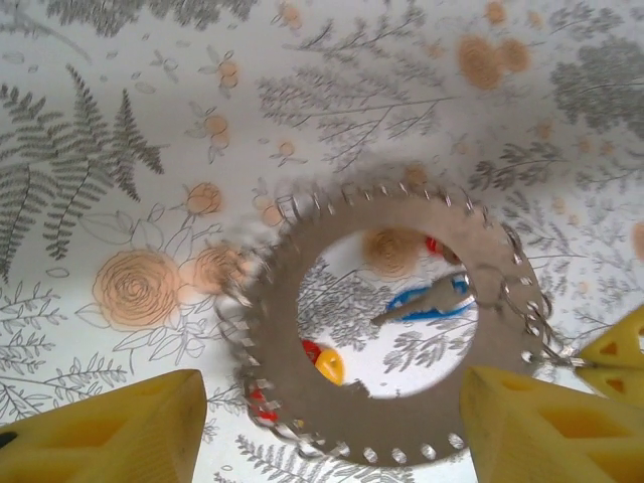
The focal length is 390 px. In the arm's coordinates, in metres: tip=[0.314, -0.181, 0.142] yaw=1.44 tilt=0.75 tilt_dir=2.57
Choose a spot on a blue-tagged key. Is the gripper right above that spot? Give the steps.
Blue-tagged key: pixel (410, 307)
Spot straight below the gripper: (253, 357)
Offset right in the image ≈ 0.097 m
Offset up in the image ≈ 0.025 m
Image right, in the arm's axes = (cos(yaw), sin(yaw)) = (cos(1.44), sin(1.44)) = (0.130, 0.991)
Image up, in the arm's axes = (-sin(yaw), cos(yaw)) = (-0.991, 0.130)
Move = offset right × image right + offset up × image up = 0.097 × (0.130, 0.991) + 0.025 × (-0.991, 0.130) = (-0.012, 0.099) m
New position = tip + move = (0.314, -0.181) + (-0.012, 0.099) = (0.302, -0.082) m
Length of the move = √((-0.012)² + 0.099²) = 0.100 m
Lined up (within 0.02 m)? 0.100 ≥ 0.02, so no
